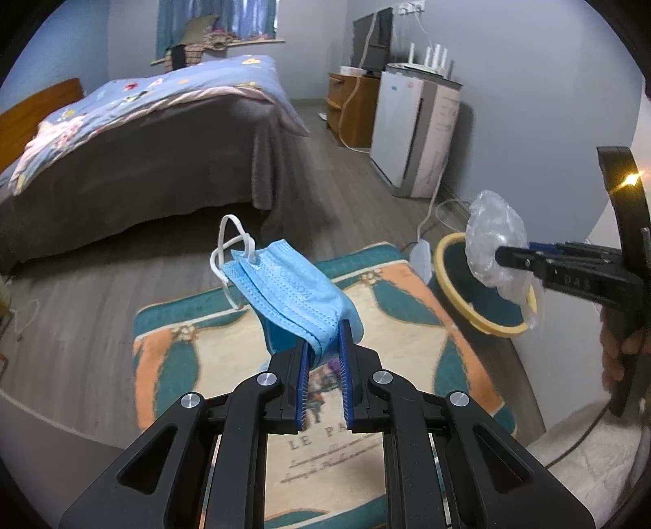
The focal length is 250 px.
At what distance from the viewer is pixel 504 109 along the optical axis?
2.033ft

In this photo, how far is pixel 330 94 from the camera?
153.5cm

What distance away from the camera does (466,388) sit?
29.7 centimetres

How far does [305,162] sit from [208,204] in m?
0.759

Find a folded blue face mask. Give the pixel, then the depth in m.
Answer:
(293, 293), 0.127 m

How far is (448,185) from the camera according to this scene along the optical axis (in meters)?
1.080

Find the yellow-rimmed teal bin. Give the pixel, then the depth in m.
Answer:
(447, 281), 0.395 m

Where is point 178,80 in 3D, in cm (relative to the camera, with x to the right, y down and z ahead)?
(-49.2, -62.8, 54.7)

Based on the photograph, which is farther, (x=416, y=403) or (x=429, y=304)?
(x=429, y=304)

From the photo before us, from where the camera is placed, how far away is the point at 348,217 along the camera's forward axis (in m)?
0.966

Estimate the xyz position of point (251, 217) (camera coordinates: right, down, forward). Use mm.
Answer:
(-287, -194, 919)

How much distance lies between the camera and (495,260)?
183 mm

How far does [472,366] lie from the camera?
323mm

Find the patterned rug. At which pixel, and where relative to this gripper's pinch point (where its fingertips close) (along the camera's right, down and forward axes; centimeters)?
(407,345), offset (12.4, 8.2, 22.4)

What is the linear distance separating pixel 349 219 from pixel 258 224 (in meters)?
0.346

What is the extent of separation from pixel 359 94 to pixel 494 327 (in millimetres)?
1475

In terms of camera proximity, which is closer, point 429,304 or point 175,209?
point 429,304

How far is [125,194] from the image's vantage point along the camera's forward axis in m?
0.605

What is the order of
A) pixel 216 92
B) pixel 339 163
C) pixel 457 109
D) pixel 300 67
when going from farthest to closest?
pixel 300 67 > pixel 339 163 > pixel 457 109 > pixel 216 92

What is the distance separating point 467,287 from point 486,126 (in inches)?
27.78
